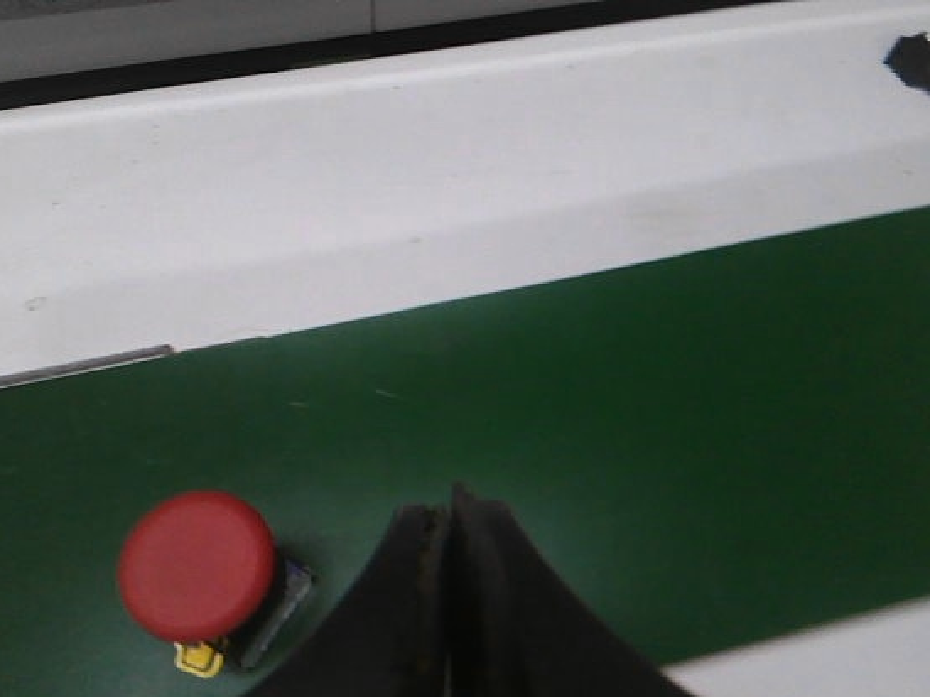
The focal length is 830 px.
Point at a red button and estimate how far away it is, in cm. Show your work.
Location: (198, 557)
Opposite edges: (145, 515), (247, 617)
Apparent size = √((247 − 145)² + (617 − 515)²) = 144 px
Real size ≈ 4.3 cm
Distance = focal length × real size / apparent size = 830 × 4.3 / 144 = 24.8 cm
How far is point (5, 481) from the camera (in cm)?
28.9
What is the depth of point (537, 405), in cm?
30.6
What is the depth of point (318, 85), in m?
0.444
